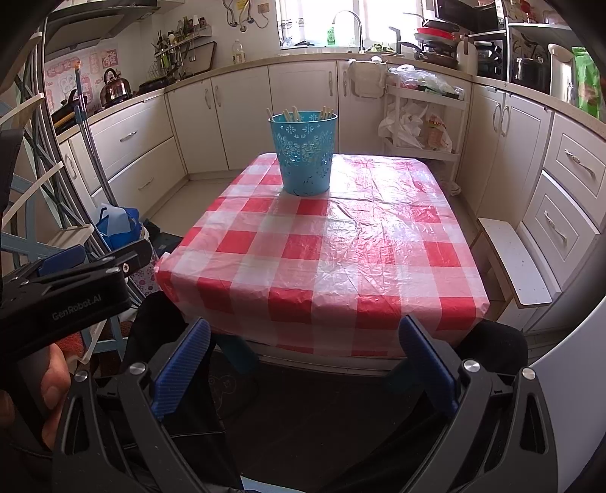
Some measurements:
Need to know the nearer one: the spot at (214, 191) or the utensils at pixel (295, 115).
utensils at pixel (295, 115)
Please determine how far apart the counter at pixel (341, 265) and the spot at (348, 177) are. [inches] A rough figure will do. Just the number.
11
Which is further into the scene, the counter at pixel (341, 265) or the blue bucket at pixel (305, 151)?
blue bucket
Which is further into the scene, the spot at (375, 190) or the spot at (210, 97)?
spot at (210, 97)
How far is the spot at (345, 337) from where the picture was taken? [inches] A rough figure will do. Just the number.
12
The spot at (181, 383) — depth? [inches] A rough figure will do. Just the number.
3
